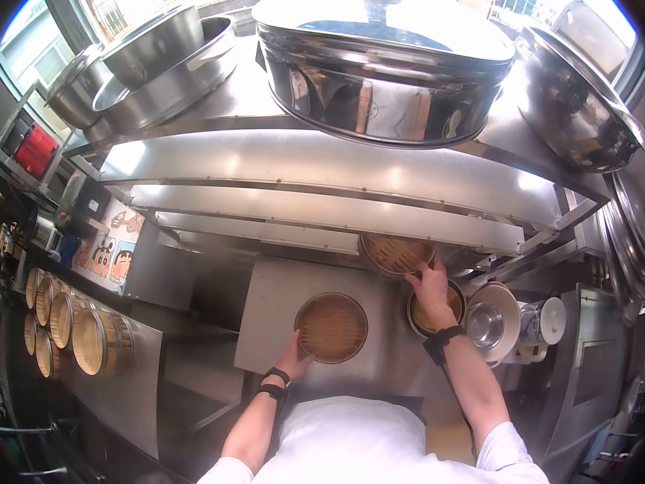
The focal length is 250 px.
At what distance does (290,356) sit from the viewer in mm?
586

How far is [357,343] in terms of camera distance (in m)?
0.708

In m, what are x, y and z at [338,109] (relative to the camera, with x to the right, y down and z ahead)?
(0.020, -0.162, 0.273)

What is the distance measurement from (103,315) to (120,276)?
0.380 metres

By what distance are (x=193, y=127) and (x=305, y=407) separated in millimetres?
988

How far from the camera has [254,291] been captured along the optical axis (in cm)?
81.0

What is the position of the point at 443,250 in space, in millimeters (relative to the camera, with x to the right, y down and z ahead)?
(358, 24, 669)

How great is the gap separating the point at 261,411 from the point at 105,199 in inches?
51.70

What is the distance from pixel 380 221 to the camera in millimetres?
561

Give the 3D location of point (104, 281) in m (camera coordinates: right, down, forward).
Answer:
(-1.022, 0.186, 0.815)

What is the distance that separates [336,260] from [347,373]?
67.3 cm

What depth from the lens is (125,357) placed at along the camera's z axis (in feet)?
1.689

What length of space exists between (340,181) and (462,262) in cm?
53.1

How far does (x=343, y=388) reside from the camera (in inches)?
46.79

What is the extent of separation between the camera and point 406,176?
39.6 centimetres

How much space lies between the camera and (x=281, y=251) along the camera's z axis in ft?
2.848

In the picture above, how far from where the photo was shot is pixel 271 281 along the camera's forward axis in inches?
32.49
